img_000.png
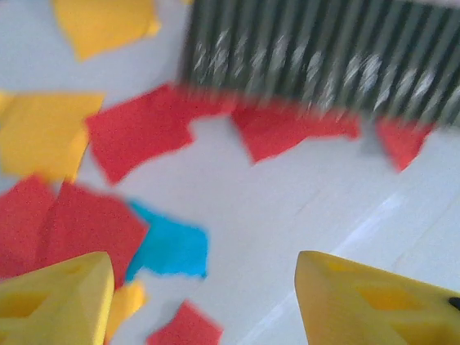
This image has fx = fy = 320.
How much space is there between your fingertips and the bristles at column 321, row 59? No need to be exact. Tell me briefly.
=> 9 centimeters.
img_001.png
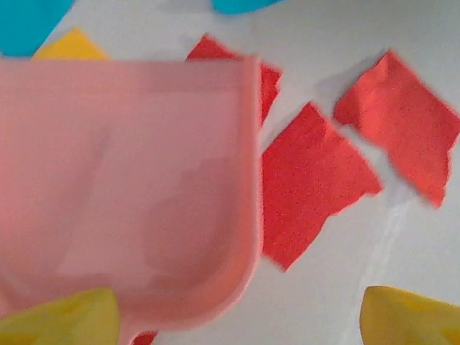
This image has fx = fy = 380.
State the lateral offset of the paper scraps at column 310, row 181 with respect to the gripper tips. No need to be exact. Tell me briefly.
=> 4 centimeters to the right.
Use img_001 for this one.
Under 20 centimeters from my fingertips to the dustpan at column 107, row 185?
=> yep
